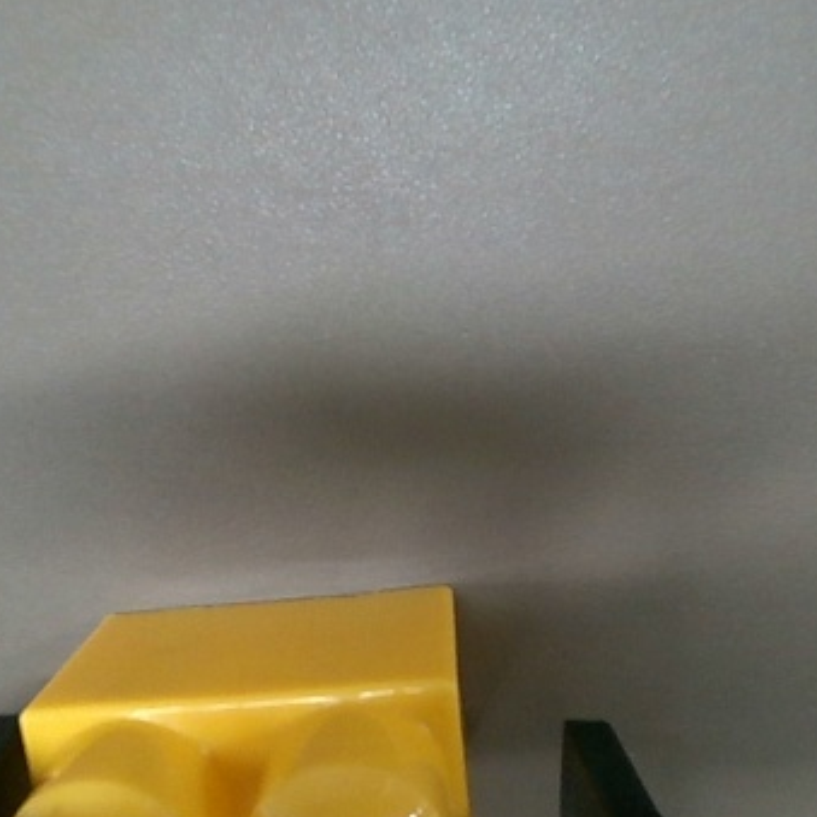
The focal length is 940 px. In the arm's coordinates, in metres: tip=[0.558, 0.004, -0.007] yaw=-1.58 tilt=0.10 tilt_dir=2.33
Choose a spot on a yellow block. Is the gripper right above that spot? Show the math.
Yellow block: pixel (263, 753)
Where the gripper would land: (300, 744)
Offset right in the picture ≈ -0.001 m
Offset up in the picture ≈ 0.016 m
Picture right, in the arm's axes = (cos(yaw), sin(yaw)) = (cos(-1.58), sin(-1.58)) = (-0.009, -1.000)
Picture up, in the arm's axes = (-sin(yaw), cos(yaw)) = (1.000, -0.009)
Move = offset right · picture right + offset up · picture up = -0.001 · (-0.009, -1.000) + 0.016 · (1.000, -0.009) = (0.016, 0.001) m
New position = tip + move = (0.558, 0.004) + (0.016, 0.001) = (0.574, 0.005) m
Length of the move = √(0.016² + 0.001²) = 0.016 m
Lined up (within 0.02 m)? 0.016 < 0.02, so yes
